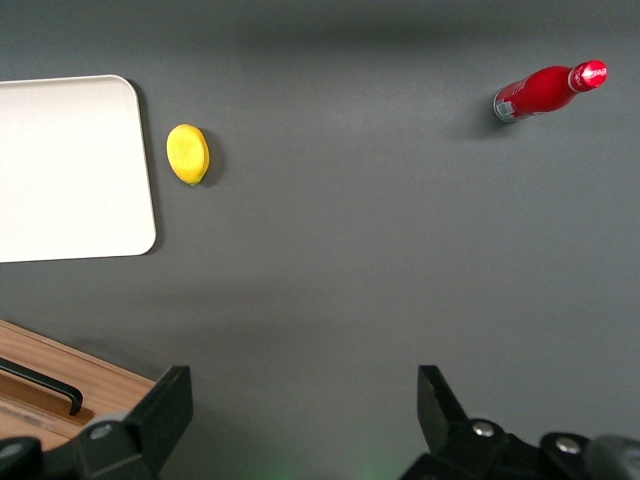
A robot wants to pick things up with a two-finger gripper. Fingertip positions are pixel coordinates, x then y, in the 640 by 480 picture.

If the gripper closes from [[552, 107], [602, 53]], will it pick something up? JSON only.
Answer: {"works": true}

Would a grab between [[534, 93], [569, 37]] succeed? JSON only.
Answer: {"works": false, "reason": "misses"}

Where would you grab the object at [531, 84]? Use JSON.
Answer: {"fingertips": [[560, 112], [603, 56]]}

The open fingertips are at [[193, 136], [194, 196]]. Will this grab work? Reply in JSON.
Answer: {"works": false, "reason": "finger_hits_object"}

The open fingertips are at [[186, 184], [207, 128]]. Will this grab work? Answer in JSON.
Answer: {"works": true}

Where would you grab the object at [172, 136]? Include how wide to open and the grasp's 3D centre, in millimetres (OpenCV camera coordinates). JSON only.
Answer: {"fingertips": [[166, 162], [221, 149]], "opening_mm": 87, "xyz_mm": [-198, -127, 579]}

